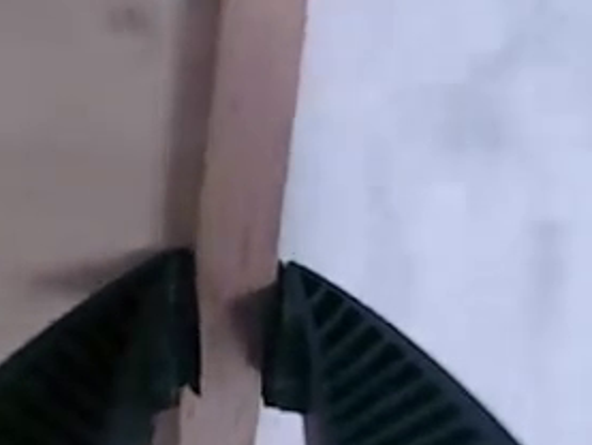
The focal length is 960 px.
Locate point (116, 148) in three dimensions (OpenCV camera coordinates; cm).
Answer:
(-2.6, -1.1, 13.8)

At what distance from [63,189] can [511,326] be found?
0.237ft

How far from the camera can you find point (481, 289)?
5.93 inches

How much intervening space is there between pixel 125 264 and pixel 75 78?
28mm

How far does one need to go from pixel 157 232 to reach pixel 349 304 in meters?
0.034

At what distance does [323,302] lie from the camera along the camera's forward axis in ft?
0.411

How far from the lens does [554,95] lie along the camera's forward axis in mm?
142

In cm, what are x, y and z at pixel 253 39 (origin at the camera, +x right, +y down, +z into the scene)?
(-0.6, -2.4, 12.5)

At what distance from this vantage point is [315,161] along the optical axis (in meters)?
0.144

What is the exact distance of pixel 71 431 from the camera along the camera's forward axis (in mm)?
101

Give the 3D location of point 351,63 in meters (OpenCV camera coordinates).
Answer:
(0.008, -0.023, 0.140)

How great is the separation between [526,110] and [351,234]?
3.2cm

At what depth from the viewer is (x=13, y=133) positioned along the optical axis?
0.137 meters

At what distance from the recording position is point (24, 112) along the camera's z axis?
0.136 metres

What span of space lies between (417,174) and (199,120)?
0.112ft

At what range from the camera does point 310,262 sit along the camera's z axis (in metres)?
0.149

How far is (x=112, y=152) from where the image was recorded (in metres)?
0.138

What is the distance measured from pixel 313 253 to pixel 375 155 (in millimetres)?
18
